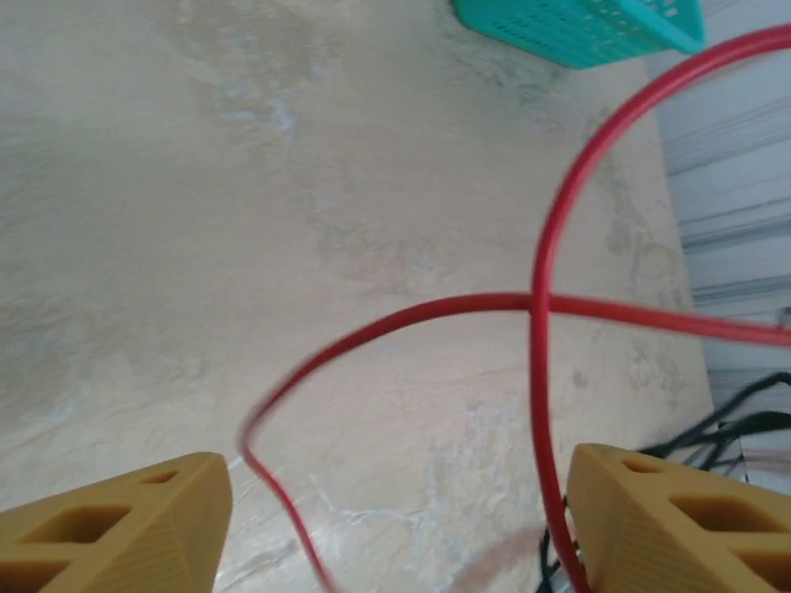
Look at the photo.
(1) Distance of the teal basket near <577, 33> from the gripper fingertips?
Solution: 39.6 cm.
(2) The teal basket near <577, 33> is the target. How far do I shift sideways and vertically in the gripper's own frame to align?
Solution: 14.3 cm to the right; 9.1 cm up.
